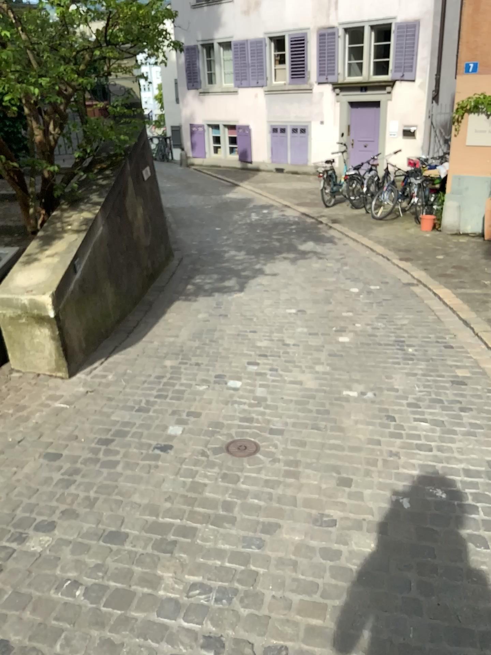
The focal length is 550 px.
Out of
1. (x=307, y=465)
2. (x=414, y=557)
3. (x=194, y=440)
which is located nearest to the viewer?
(x=414, y=557)

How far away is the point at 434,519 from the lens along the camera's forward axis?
233cm

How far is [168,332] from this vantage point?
4.71 metres

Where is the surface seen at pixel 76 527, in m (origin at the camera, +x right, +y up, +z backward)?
(-0.70, -0.87, -2.29)

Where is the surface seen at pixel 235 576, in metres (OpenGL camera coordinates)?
(-0.03, -0.95, -2.03)

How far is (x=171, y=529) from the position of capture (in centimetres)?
228

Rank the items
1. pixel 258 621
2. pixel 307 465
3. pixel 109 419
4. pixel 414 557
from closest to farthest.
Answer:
pixel 258 621, pixel 414 557, pixel 307 465, pixel 109 419

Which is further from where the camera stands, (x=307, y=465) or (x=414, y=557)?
(x=307, y=465)

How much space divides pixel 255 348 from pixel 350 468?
1807 millimetres

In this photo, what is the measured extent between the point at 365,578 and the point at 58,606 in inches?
43.1

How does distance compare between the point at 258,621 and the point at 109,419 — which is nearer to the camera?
the point at 258,621

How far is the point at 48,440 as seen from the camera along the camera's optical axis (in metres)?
2.96

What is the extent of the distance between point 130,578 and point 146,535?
239mm

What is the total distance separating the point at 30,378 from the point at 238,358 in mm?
1478

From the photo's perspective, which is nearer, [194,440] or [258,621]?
[258,621]

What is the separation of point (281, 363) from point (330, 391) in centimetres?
58

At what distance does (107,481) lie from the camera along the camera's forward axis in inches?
102

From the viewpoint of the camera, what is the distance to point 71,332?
12.4 feet

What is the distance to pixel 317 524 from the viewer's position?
2303 millimetres

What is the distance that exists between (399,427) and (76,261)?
246 centimetres

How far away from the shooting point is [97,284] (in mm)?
4465

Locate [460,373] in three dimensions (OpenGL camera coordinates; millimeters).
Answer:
(1545, -381, -3914)

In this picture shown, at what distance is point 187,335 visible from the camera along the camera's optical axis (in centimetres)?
465
